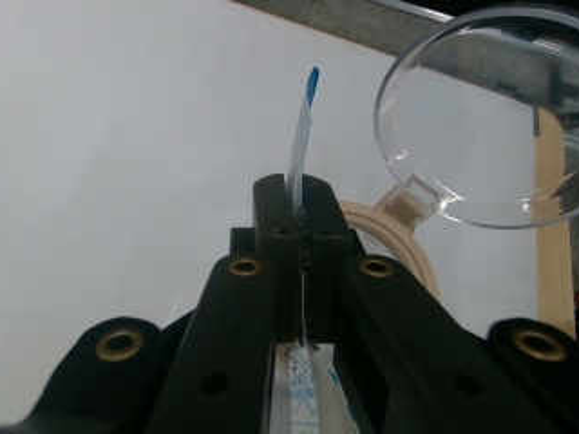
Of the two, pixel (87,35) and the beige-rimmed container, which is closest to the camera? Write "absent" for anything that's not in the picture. The beige-rimmed container.
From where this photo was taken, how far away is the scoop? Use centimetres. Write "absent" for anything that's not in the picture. absent
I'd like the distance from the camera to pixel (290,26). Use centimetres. About 34.7 centimeters.
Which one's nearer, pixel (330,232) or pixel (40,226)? Pixel (330,232).
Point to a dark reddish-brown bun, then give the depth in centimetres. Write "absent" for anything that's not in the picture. absent
